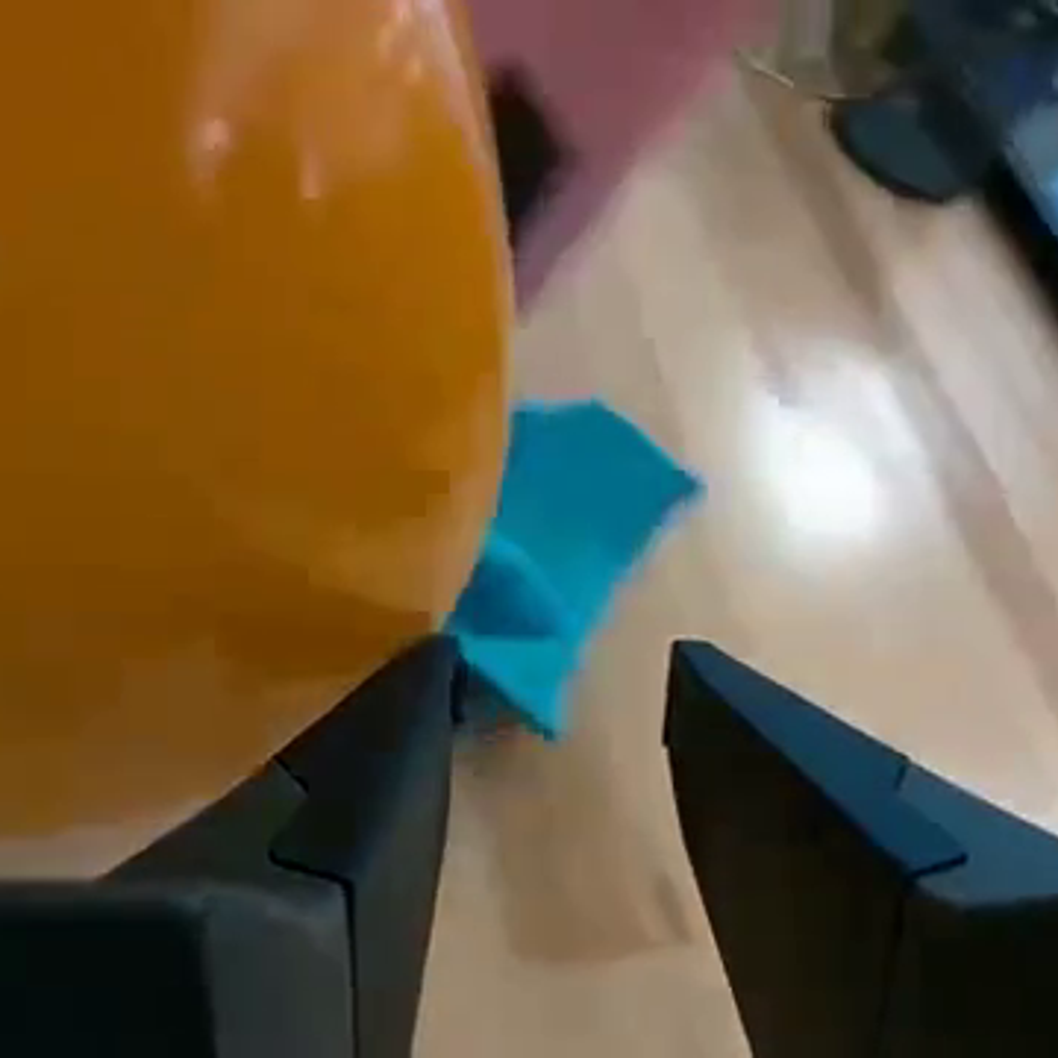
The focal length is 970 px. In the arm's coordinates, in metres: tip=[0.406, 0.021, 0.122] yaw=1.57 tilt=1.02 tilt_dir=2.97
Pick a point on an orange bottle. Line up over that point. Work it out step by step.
Orange bottle: at (42, 274)
Where the gripper would land: (383, 958)
Offset right in the image ≈ -0.059 m
Offset up in the image ≈ 0.013 m
Image right, in the arm's axes = (cos(yaw), sin(yaw)) = (cos(1.57), sin(1.57)) = (0.001, 1.000)
Image up, in the arm's axes = (-sin(yaw), cos(yaw)) = (-1.000, 0.001)
Move = offset right × image right + offset up × image up = -0.059 × (0.001, 1.000) + 0.013 × (-1.000, 0.001) = (-0.013, -0.059) m
Target = tip + move = (0.406, 0.021) + (-0.013, -0.059) = (0.393, -0.038) m
Distance to move = √((-0.013)² + (-0.059)²) = 0.060 m
Lined up before the move (within 0.02 m)? 0.060 ≥ 0.02, so no
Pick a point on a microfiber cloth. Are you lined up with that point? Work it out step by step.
Microfiber cloth: at (598, 486)
Where the gripper would land: (383, 958)
Offset right in the image ≈ 0.050 m
Offset up in the image ≈ 0.128 m
Image right, in the arm's axes = (cos(yaw), sin(yaw)) = (cos(1.57), sin(1.57)) = (0.001, 1.000)
Image up, in the arm's axes = (-sin(yaw), cos(yaw)) = (-1.000, 0.001)
Move = offset right × image right + offset up × image up = 0.050 × (0.001, 1.000) + 0.128 × (-1.000, 0.001) = (-0.128, 0.050) m
Target = tip + move = (0.406, 0.021) + (-0.128, 0.050) = (0.278, 0.071) m
Distance to move = √((-0.128)² + 0.050²) = 0.137 m
Lined up (within 0.02 m)? 0.137 ≥ 0.02, so no
